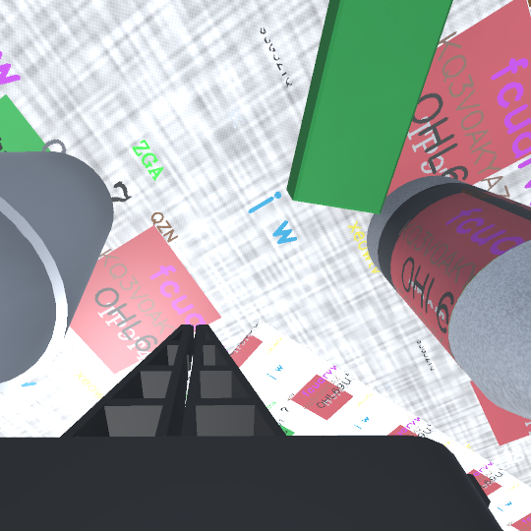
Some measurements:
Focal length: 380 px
- How far ahead of the fingertips, along the gripper's axis, is the block located at (x=363, y=99)? Give it in millimetres. Tell me briefly.
- 43 millimeters in the pointing direction.
- Given the wrist camera frame, should the end effector be moved up or down to point directly at the surface at (x=199, y=230)? Tell me briefly.
- Up, in the camera frame.
- fingertips to the surface at (x=435, y=12), forward component along the gripper's pointing direction only? Give it in millimetres. Answer in a sentence.
- The surface at (x=435, y=12) is 42 millimeters ahead.
